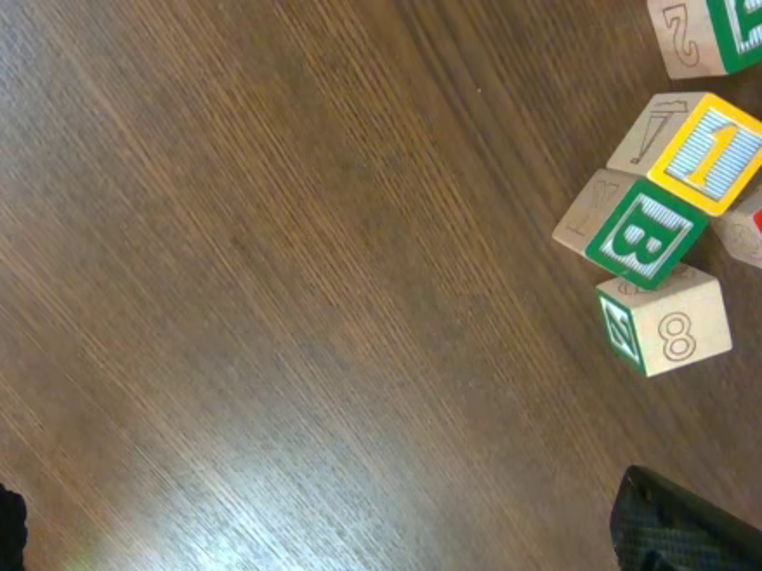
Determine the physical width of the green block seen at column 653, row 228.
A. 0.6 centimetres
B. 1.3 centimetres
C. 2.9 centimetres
C.
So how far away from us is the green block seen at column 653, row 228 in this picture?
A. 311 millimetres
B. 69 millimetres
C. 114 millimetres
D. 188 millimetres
D.
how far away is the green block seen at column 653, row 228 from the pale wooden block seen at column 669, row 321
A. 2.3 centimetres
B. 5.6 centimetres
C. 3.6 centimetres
C.
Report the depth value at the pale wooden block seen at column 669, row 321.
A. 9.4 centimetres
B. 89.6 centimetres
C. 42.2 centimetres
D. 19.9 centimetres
D.
